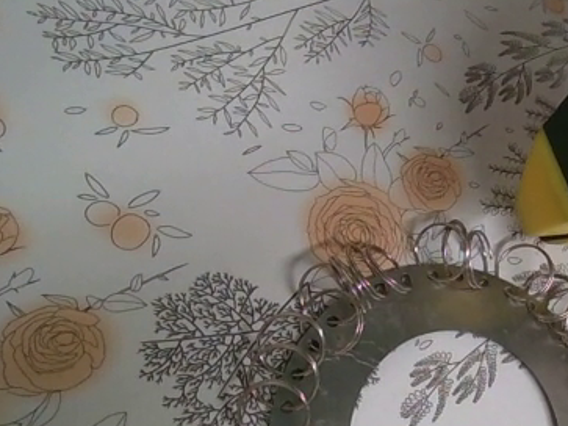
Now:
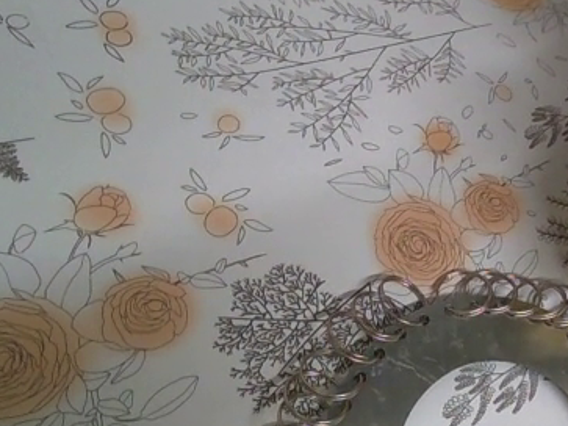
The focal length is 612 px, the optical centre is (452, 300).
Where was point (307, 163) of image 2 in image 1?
[222, 154]
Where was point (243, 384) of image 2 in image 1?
[179, 413]
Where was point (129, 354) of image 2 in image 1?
[41, 399]
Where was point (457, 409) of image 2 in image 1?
[416, 407]
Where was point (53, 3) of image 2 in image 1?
out of view
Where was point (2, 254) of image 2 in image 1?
out of view
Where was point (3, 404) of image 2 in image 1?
out of view
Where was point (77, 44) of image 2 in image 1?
out of view
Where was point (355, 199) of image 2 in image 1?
[282, 190]
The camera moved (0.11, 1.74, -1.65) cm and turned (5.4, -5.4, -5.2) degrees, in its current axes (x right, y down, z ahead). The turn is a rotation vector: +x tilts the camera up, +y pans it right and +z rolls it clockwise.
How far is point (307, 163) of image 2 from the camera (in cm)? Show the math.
In image 1: (222, 154)
Lens distortion: small
With the camera's turn undone = (222, 154) rotated by (-5.4, 5.4, 5.2) degrees = (300, 200)
Shift in y = 200 - 163 = 37 px
Pixels from centre = 200 - 300 = -100 px
Depth = (focal length * move down - pixels from centre * move ahead) / shift = (612 * 1.74 - (-100) * (-1.65)) / 37 = (1064.88 - 165) / 37 = 899.88 / 37 = 24.3 cm
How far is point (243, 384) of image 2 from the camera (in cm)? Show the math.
In image 1: (179, 413)
Lens distortion: small
With the camera's turn undone = (179, 413) rotated by (-5.4, 5.4, 5.2) degrees = (230, 446)
Shift in y = 446 - 384 = 62 px
Pixels from centre = 446 - 300 = 146 px
Depth = (focal length * move down - pixels from centre * move ahead) / shift = (612 * 1.74 - 146 * (-1.65)) / 62 = (1064.88 - (-240.9)) / 62 = 1305.78 / 62 = 21.1 cm
